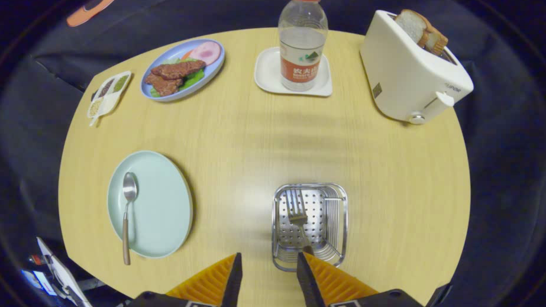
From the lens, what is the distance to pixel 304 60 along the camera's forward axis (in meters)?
0.23

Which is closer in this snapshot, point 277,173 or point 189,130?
point 277,173

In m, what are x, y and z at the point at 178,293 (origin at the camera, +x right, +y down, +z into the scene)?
(-0.052, 0.084, 0.065)

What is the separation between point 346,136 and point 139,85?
1.653 feet

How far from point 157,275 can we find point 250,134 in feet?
1.18

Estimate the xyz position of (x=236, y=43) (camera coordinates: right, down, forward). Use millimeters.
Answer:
(-85, -315, 386)

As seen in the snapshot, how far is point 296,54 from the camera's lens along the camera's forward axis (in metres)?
0.22

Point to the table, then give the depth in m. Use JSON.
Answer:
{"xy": [252, 147], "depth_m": 0.306}

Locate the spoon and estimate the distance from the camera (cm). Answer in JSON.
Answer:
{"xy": [126, 232], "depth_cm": 24.0}

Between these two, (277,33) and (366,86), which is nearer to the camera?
(366,86)

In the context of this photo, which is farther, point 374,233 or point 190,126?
point 190,126

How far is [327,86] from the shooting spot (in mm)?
324

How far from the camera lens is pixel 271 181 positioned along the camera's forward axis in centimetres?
28.9

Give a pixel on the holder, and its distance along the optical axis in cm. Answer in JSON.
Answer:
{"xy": [309, 233], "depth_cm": 26.0}

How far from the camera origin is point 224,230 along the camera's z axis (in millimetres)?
268

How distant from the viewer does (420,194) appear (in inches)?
10.47

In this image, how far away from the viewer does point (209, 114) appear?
32.9 cm

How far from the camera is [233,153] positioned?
30.5 cm

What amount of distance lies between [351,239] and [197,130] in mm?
337

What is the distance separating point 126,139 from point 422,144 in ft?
2.02

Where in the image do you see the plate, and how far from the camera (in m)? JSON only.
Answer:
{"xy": [158, 207], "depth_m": 0.277}
